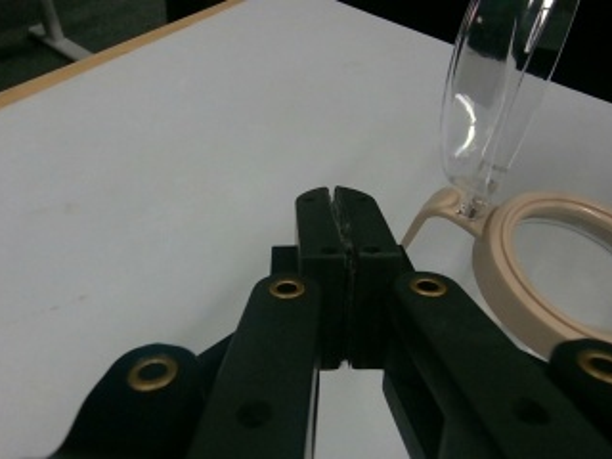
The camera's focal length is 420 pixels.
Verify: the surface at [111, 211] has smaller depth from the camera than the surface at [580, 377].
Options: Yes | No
No
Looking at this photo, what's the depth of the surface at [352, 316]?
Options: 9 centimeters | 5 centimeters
9 centimeters
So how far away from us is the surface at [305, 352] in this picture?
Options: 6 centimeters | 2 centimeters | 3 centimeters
6 centimeters
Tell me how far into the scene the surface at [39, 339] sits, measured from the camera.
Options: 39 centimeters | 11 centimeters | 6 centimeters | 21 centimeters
21 centimeters
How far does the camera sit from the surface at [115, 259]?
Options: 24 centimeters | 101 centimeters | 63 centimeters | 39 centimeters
24 centimeters
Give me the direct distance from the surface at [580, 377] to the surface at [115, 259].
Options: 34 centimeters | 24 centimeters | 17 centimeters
24 centimeters
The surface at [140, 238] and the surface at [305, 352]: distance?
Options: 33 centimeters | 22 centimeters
22 centimeters
